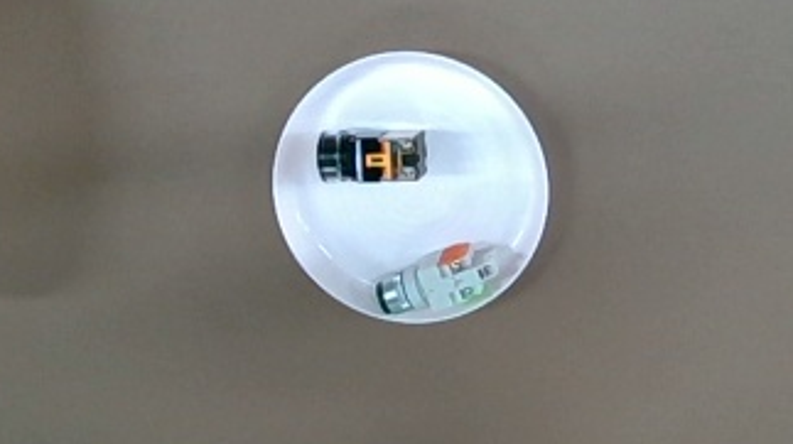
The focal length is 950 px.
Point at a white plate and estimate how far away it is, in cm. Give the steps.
Pixel: (352, 231)
Edge pixels: (313, 89), (509, 285)
Size in pixels = sqrt((509 - 313)^2 + (285 - 89)^2) = 277 px
Real size ≈ 18.4 cm
Distance = focal length * real size / size in pixels = 950 * 18.4 / 277 = 63.1 cm
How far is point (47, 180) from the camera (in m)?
0.67
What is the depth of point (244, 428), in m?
0.69
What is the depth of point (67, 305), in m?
0.68
